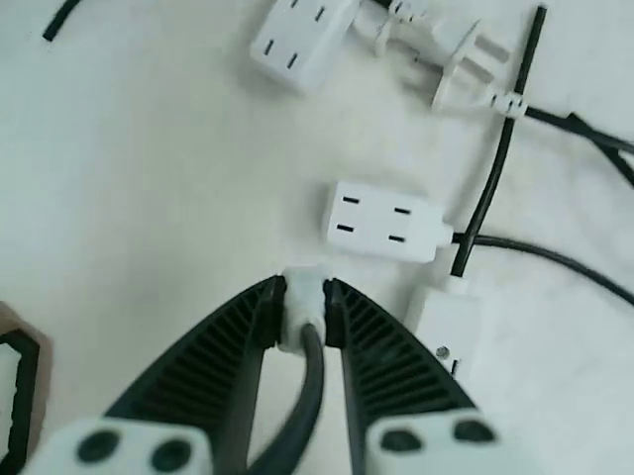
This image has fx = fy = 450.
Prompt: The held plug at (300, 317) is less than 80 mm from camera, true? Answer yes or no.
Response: no

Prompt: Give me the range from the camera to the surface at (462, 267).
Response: 198 mm

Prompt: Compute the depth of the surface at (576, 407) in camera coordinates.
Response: 203 mm

